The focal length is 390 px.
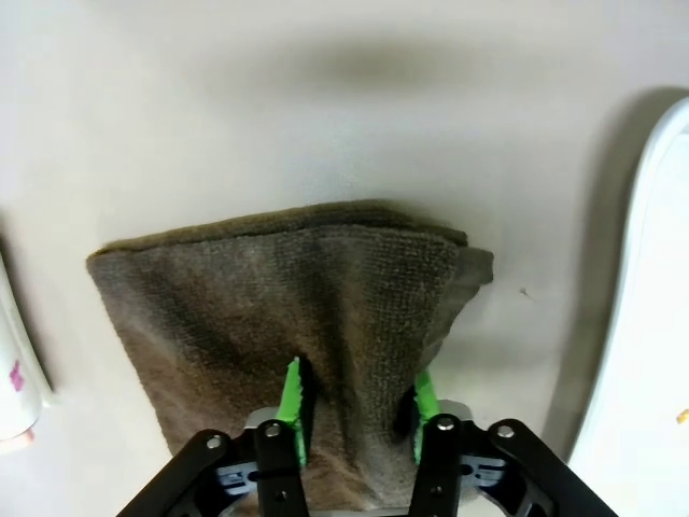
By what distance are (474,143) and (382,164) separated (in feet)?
0.107

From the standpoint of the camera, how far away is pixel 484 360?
0.153m

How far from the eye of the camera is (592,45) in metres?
0.107

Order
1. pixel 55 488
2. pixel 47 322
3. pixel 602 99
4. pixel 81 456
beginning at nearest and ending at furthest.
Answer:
1. pixel 602 99
2. pixel 47 322
3. pixel 81 456
4. pixel 55 488

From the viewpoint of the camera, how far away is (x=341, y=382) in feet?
0.464

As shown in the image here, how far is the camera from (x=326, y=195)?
136 millimetres

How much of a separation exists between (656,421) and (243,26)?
0.911 ft

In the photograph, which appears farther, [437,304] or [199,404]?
[199,404]

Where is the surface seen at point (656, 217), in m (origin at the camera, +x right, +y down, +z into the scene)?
(0.128, -0.020, 0.124)

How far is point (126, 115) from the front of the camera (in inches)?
5.12

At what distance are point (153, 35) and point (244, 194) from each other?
0.243 ft

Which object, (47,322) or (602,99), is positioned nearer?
(602,99)

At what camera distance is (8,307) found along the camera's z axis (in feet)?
0.495

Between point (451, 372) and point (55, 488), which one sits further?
point (55, 488)

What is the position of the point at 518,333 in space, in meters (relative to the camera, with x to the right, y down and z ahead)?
(0.071, 0.027, 0.148)

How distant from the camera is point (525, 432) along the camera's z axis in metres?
0.090

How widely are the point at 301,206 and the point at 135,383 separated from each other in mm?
128

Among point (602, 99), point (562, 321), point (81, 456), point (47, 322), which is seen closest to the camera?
point (602, 99)

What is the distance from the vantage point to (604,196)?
0.414 feet

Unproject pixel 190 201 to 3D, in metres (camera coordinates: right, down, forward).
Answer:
(-0.059, -0.024, 0.140)

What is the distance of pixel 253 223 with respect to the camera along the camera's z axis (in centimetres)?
13.9

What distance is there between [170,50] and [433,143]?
0.102 metres

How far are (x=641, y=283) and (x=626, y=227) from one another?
0.032 m
